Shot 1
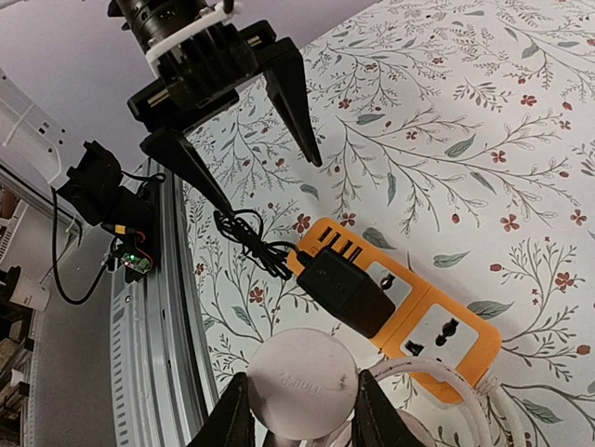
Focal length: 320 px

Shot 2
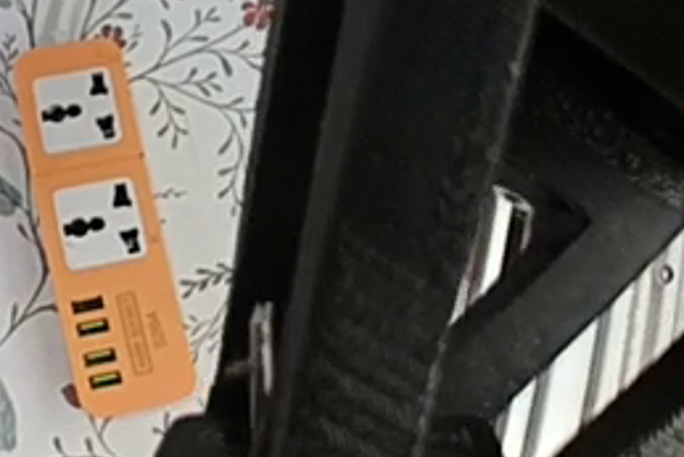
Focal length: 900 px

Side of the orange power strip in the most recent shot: left.
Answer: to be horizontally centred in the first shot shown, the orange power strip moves left.
